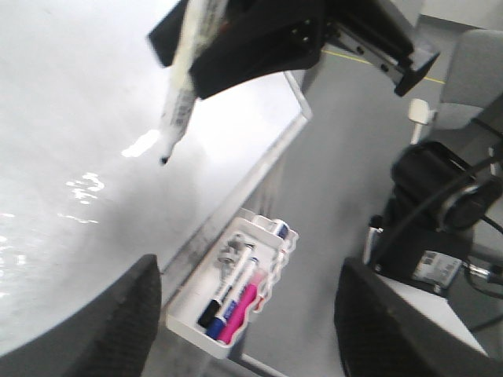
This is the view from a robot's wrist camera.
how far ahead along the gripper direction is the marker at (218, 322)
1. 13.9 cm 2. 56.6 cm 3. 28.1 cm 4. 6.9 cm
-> 3
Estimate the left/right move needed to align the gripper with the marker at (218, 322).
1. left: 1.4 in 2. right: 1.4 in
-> 1
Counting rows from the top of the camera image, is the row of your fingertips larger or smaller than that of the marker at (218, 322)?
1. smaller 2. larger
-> 1
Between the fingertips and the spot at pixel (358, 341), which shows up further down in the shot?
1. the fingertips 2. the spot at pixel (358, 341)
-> 2
